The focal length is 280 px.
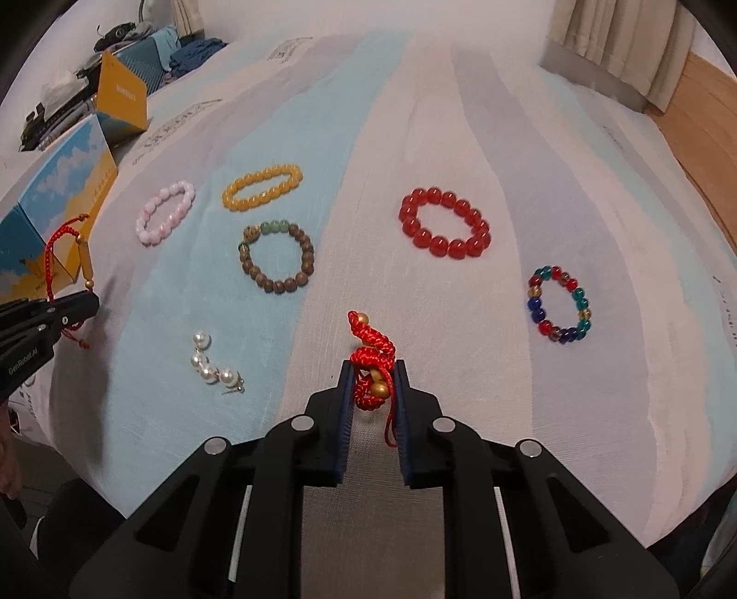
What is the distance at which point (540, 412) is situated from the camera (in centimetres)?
14.4

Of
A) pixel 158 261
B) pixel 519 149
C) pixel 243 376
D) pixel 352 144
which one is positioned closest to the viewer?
pixel 243 376

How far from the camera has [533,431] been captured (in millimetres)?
139

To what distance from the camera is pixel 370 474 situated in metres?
0.126

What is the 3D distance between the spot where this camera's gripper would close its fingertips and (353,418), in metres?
0.031

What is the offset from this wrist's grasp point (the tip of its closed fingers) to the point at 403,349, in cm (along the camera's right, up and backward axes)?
(1.5, 0.8, -3.3)

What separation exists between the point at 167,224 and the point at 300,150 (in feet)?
0.511

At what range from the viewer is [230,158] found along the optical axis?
10.21 inches

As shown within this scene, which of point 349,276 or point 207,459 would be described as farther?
point 349,276

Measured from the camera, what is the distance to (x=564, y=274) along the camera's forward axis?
195 mm

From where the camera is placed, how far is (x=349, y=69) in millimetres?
493

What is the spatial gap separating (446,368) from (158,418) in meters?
0.184

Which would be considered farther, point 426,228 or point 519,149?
point 519,149

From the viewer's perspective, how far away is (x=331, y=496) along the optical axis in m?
0.119

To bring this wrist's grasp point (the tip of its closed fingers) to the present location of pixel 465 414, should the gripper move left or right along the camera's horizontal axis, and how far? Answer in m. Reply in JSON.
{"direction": "right", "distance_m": 0.049}

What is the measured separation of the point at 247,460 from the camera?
0.063 metres

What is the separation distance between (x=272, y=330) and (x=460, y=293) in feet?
0.403

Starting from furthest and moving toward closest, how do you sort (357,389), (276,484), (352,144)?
(352,144) > (357,389) > (276,484)

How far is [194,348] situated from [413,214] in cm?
18.6

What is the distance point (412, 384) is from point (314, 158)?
231mm

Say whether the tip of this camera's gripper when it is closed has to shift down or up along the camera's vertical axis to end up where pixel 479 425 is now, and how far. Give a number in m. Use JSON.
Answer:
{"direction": "down", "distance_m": 0.034}

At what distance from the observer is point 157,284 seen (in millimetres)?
174

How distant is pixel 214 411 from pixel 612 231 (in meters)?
0.413

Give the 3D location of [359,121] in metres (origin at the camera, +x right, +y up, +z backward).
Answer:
(-0.023, 0.231, -0.315)

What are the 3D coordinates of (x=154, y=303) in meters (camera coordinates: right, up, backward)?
(-0.168, -0.003, -0.167)

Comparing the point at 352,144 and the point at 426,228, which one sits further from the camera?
the point at 352,144

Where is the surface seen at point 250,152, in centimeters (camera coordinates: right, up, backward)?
(-14.1, 16.5, -26.5)
